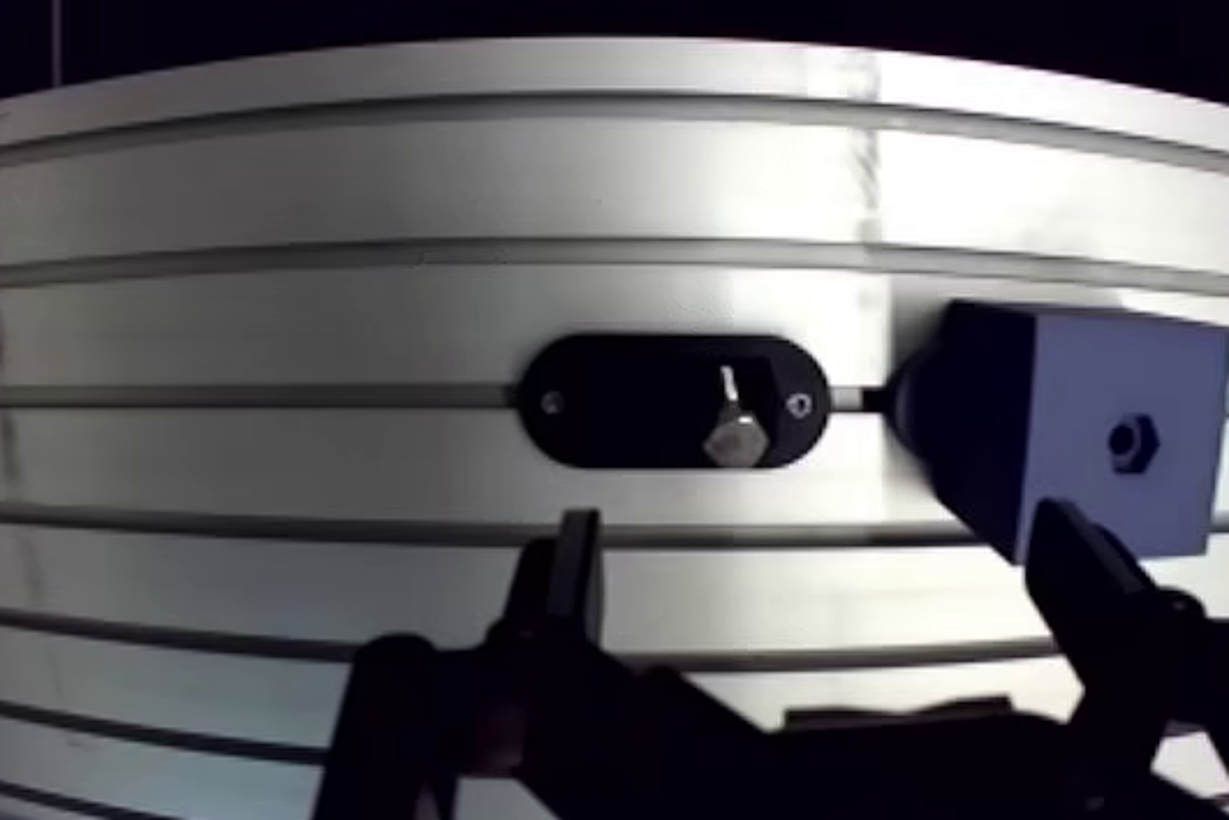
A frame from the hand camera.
What is the longest dimension of the black oval holder @ (672, 401), in mm? Digits only.
107
Please report the distance between the lens and the blue block @ (1086, 425). I need it in mm. Digits only.
239
Can you estimate how wide the black oval holder @ (672, 401) actually is, in mm? Digits only.
44
Depth estimate for the black oval holder @ (672, 401), please. I need it in mm. Digits only.
290
